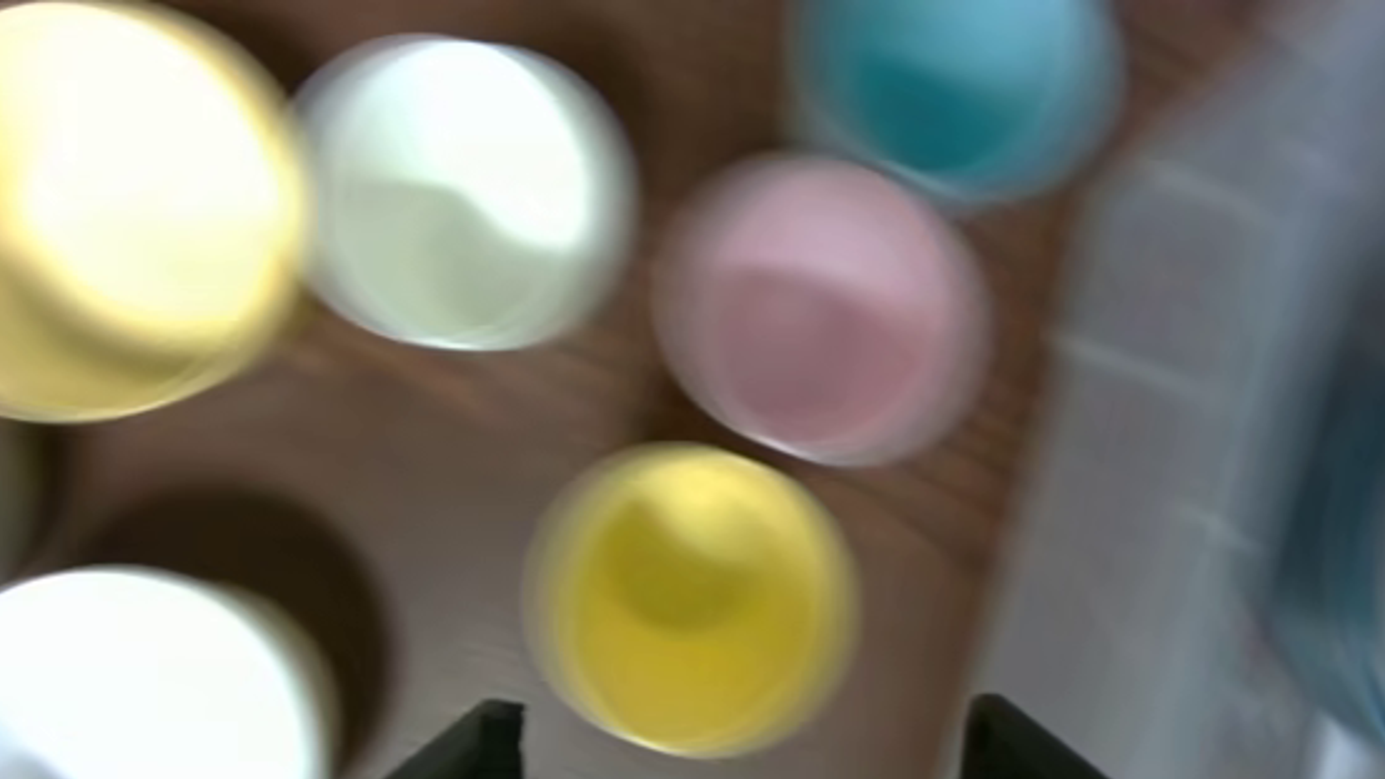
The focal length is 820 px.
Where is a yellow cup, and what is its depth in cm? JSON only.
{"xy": [695, 604], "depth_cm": 24.8}
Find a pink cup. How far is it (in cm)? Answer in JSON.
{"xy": [822, 291], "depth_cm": 22.6}
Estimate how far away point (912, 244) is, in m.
0.22
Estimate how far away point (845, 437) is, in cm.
21.7
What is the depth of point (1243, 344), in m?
0.31
